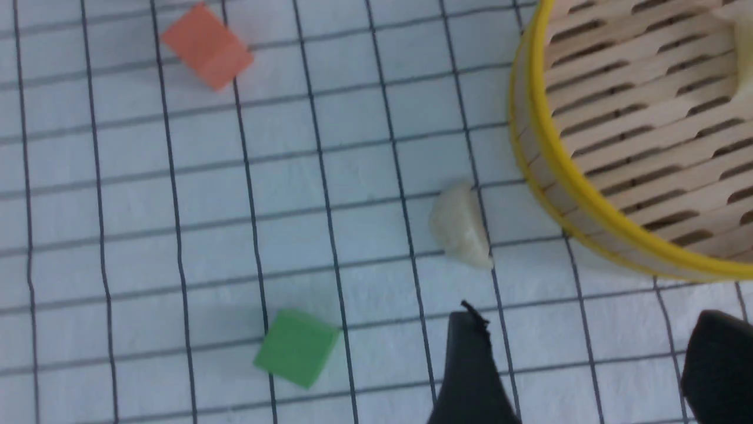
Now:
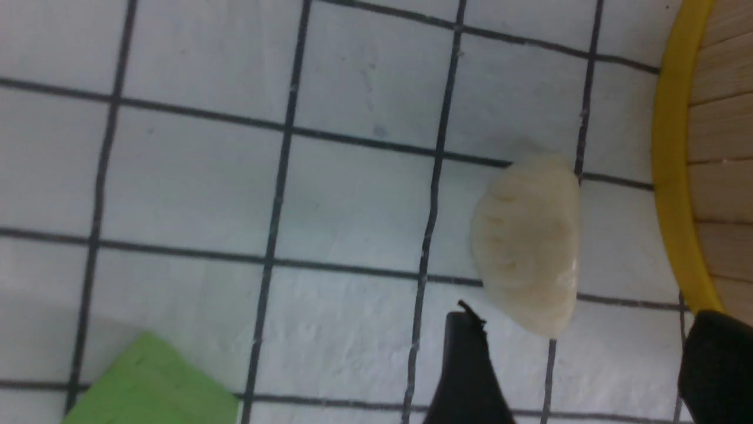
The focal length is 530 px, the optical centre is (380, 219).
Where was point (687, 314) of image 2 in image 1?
[570, 240]
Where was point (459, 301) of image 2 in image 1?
[435, 263]
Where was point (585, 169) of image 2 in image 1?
[485, 178]
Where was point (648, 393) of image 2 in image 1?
[558, 285]
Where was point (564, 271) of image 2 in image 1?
[473, 231]
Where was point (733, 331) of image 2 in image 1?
on the gripper
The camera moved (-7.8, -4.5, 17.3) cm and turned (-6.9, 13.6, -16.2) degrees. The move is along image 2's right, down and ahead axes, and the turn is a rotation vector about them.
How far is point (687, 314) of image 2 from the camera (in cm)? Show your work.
In image 1: (570, 240)
Lens distortion: small
Without the rotation = (570, 240) rotated by (6.9, -13.6, 16.2) degrees = (434, 209)
Disparity in x = 434 - 687 = -253 px
Pixels from centre = 434 - 380 = 54 px
Depth = (focal length × move right - pixels from centre × move ahead) / disparity = (530 × (-7.8) - 54 × 17.3) / (-253) = (-4134 - 934.2) / (-253) = -5068.2 / (-253) = 20.0 cm
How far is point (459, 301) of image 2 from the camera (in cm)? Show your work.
In image 1: (435, 263)
Lens distortion: small
Without the rotation = (435, 263) rotated by (6.9, -13.6, 16.2) degrees = (305, 195)
Disparity in x = 305 - 459 = -154 px
Pixels from centre = 305 - 380 = -75 px
Depth = (focal length × move right - pixels from centre × move ahead) / disparity = (530 × (-7.8) - (-75) × 17.3) / (-154) = (-4134 - (-1297.5)) / (-154) = -2836.5 / (-154) = 18.4 cm
